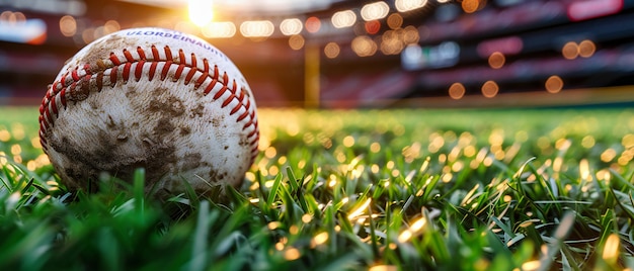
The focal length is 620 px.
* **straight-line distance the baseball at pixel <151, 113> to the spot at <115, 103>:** 12 millimeters
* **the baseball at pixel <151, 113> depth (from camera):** 207 millimeters
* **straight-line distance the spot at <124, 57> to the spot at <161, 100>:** 20 millimeters
